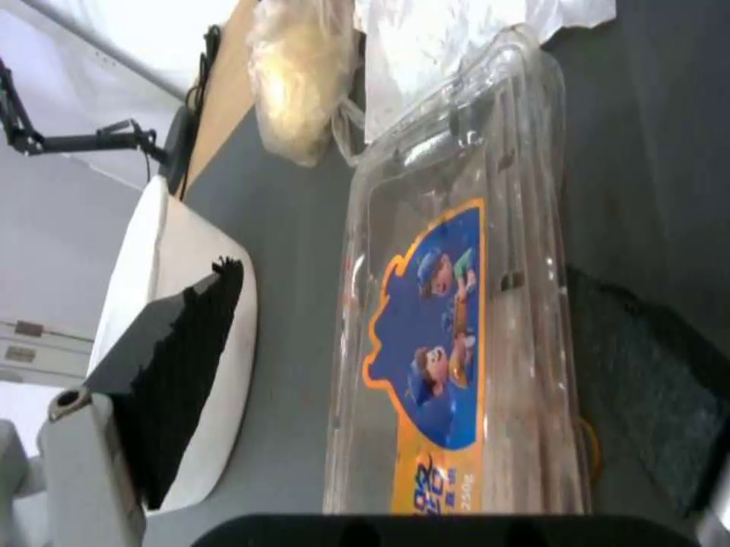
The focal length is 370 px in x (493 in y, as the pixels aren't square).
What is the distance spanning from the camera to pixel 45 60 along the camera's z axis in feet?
2.53

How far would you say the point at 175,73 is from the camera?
33.25 inches

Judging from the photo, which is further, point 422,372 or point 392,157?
point 392,157

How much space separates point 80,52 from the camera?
764 millimetres

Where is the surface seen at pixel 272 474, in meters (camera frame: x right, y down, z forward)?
(-0.062, 0.100, 0.244)

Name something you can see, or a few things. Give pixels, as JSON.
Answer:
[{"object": "clear hinged tray", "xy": [457, 265]}]

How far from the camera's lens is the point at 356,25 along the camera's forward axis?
251 mm

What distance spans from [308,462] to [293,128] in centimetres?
17.1

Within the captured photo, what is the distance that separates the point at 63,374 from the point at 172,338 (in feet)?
3.29

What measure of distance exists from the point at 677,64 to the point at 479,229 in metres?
0.08

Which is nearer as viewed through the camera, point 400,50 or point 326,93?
point 400,50

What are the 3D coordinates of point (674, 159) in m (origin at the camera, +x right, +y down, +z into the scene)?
(0.098, -0.027, 0.117)

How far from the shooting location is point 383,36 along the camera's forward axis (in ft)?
0.70

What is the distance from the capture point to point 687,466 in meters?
0.07

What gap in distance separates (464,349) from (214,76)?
716 millimetres

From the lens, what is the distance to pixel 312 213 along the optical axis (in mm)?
275

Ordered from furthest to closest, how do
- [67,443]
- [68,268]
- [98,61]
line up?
[68,268] → [98,61] → [67,443]

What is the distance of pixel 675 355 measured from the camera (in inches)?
2.97
